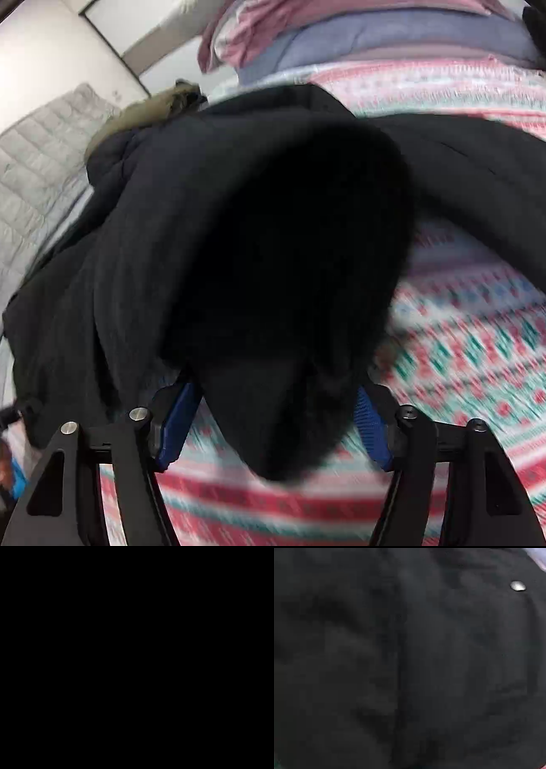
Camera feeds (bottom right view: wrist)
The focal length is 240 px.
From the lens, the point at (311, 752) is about 8cm away.
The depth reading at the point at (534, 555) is 73cm.
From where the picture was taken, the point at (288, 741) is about 8cm away.
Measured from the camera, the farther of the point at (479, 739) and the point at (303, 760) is the point at (479, 739).
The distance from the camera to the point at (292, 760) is 8cm.
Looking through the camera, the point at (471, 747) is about 13cm away.
